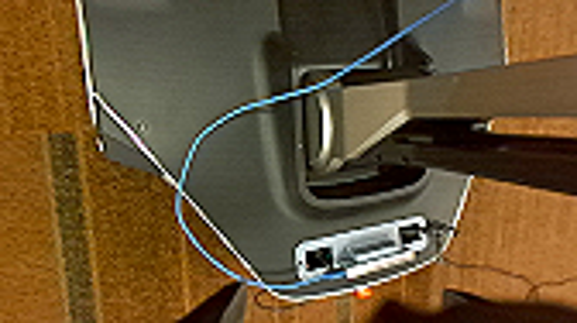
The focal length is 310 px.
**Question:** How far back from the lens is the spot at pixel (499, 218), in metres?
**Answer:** 1.027 metres

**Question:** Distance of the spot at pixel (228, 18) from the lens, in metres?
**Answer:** 0.381 metres

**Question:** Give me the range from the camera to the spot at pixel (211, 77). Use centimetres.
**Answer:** 37.3 centimetres

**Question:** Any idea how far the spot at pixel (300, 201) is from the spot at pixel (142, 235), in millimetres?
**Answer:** 429 millimetres

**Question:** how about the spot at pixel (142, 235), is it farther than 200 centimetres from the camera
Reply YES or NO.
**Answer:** NO

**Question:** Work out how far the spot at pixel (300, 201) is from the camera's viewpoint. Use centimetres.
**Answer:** 40.3 centimetres

